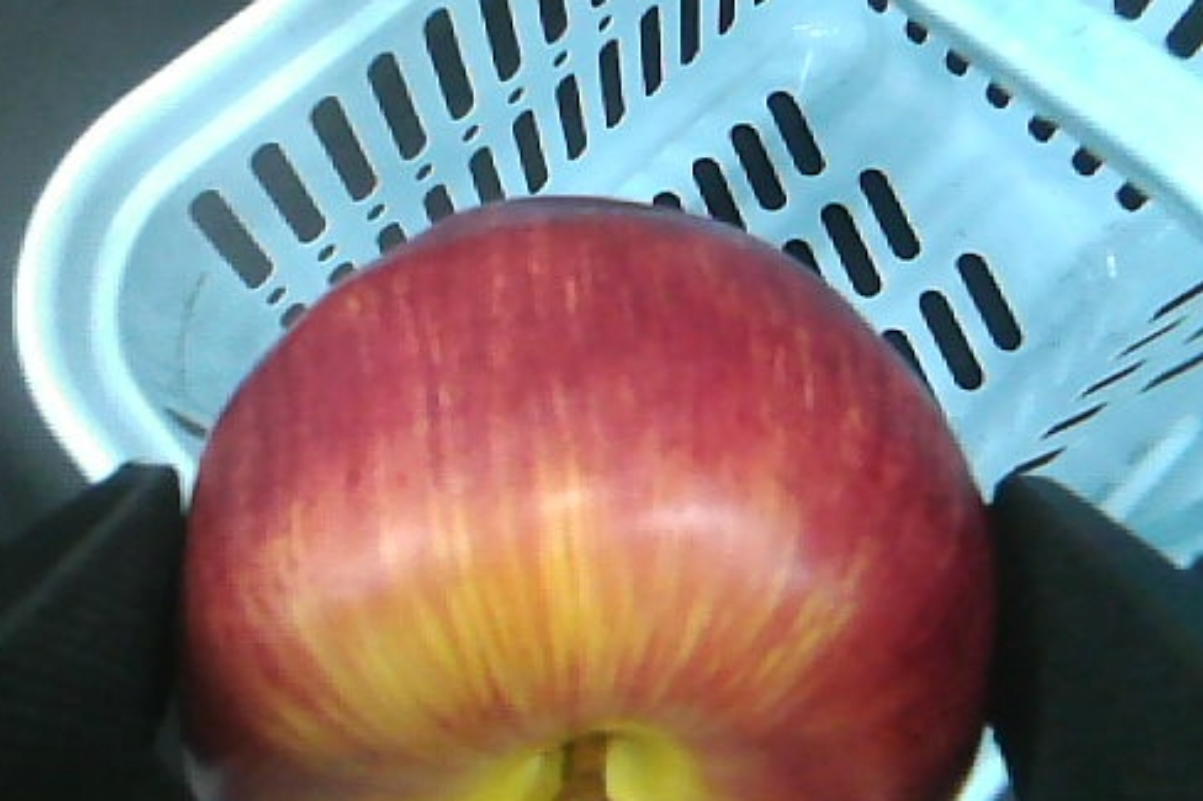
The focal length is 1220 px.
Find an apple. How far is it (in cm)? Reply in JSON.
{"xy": [590, 570], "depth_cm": 9.9}
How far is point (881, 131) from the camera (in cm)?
41.8
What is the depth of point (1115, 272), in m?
0.393
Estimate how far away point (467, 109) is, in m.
0.320
